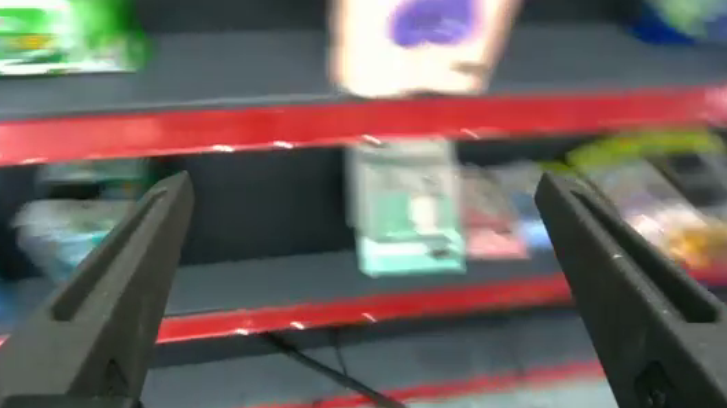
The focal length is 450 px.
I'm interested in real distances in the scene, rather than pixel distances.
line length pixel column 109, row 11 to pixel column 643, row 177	95 centimeters.
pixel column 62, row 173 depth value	59 centimeters.
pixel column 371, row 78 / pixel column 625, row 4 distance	39 centimeters.
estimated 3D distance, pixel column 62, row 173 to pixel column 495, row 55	58 centimeters.
